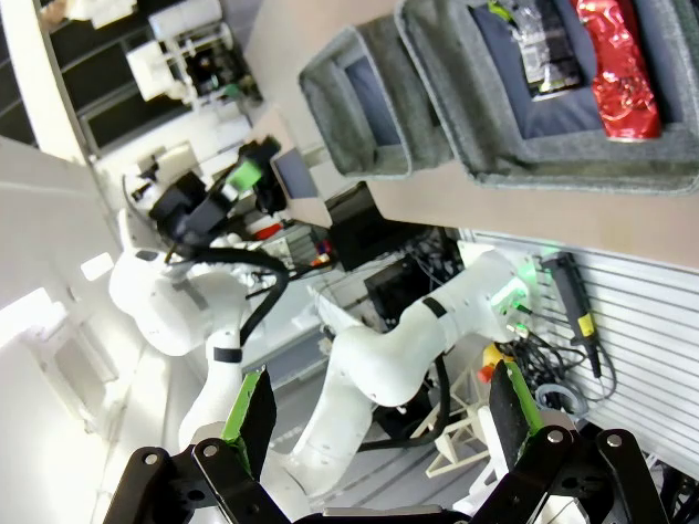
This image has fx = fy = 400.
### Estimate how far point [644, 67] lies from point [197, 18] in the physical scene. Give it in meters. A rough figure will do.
approx. 5.55 m

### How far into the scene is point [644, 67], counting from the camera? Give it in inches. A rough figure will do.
approx. 8 in

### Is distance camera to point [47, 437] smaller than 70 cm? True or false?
false

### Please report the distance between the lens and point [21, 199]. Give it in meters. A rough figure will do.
approx. 2.71 m

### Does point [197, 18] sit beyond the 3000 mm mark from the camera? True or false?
true

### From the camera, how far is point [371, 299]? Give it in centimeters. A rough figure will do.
approx. 293 cm

